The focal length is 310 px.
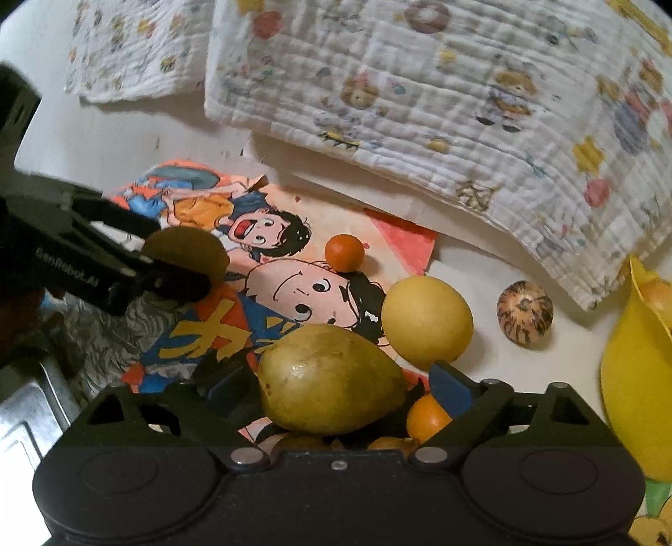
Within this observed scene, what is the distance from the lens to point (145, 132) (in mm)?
375

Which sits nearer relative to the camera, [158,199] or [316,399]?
[316,399]

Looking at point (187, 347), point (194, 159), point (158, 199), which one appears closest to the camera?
point (187, 347)

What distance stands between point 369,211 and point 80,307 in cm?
27.8

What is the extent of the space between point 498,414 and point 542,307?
182mm

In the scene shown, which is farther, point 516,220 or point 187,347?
point 516,220

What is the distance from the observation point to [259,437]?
145 mm

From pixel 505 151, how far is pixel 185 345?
268mm

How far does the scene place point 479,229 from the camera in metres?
0.264

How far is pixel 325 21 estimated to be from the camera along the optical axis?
18.8cm

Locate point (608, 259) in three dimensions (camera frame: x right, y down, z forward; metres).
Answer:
(0.235, -0.026, 0.200)

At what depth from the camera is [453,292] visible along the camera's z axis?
18.6cm

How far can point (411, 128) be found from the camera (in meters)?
0.228

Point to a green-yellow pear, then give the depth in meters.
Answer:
(332,378), 0.118 meters

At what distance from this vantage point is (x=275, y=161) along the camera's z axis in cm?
29.8

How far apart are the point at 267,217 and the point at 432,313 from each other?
0.661 ft

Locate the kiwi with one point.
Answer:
(184,252)

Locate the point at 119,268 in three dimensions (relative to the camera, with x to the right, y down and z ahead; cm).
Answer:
(-9.2, -0.9, 10.7)

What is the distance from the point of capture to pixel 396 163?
0.248 meters
